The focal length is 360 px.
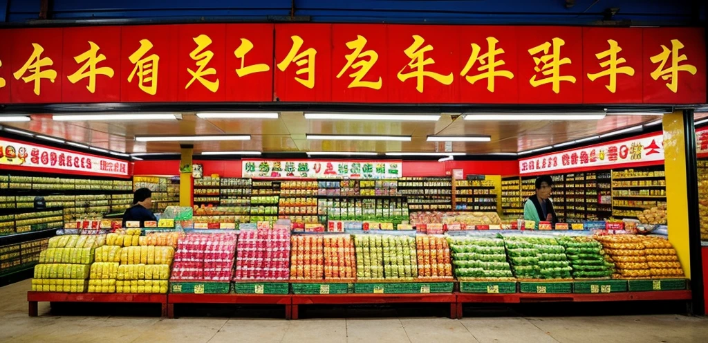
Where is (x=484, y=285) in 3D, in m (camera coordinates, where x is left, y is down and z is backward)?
(-1.79, 1.57, -4.95)

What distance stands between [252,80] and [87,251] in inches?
134

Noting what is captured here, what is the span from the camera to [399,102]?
5121mm

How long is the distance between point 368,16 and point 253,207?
801cm

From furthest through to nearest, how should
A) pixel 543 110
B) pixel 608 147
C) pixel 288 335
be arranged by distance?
pixel 608 147 > pixel 543 110 > pixel 288 335

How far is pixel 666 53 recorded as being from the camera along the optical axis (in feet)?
17.1

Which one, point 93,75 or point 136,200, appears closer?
point 93,75

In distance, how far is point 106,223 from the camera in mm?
5770

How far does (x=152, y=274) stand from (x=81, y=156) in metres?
8.25

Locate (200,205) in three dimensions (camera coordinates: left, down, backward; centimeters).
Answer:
(571, 124, -1338)

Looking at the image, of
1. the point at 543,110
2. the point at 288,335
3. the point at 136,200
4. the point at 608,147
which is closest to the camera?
the point at 288,335

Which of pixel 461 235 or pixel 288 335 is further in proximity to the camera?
pixel 461 235

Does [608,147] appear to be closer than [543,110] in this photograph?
No

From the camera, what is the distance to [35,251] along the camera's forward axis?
8695mm

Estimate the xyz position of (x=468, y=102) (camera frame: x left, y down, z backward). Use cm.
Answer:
(-163, -98, -513)

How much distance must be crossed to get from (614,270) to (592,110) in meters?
2.33

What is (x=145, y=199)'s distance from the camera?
6512mm

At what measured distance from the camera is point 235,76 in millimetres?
5074

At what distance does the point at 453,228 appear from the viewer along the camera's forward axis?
5879mm

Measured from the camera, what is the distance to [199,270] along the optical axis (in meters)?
5.02

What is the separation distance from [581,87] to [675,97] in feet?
4.51

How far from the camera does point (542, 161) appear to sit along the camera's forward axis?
1317 cm

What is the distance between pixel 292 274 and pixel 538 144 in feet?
29.2
